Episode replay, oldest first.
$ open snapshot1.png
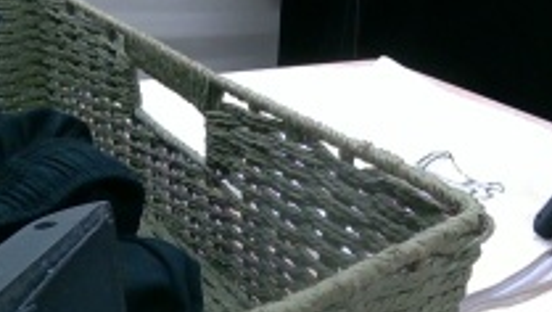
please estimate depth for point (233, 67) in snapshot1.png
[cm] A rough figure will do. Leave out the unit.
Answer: 183
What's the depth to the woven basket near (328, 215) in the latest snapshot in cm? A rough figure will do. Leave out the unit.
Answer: 23
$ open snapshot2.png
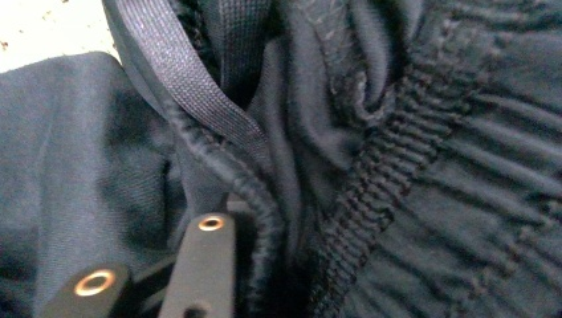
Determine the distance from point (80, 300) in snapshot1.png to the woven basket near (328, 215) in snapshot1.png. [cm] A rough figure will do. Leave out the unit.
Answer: 15
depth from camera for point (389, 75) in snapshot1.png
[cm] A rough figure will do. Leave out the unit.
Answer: 74
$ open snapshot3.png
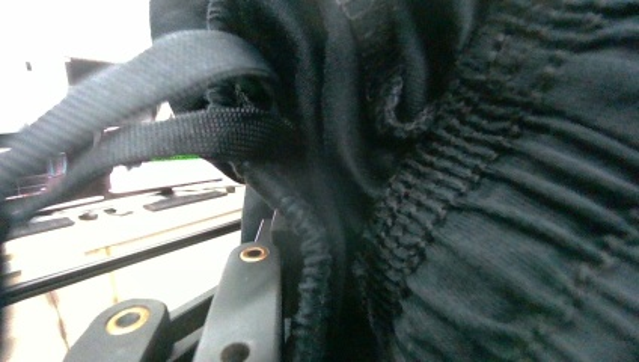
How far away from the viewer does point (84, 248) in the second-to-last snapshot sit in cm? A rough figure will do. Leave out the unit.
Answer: 9
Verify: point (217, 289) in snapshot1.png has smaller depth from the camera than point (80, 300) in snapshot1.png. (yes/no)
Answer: No.
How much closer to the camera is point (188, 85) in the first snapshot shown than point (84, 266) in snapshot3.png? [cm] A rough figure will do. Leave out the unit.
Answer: 65
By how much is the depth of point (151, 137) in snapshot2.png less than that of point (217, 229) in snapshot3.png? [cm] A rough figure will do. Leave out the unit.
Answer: 116
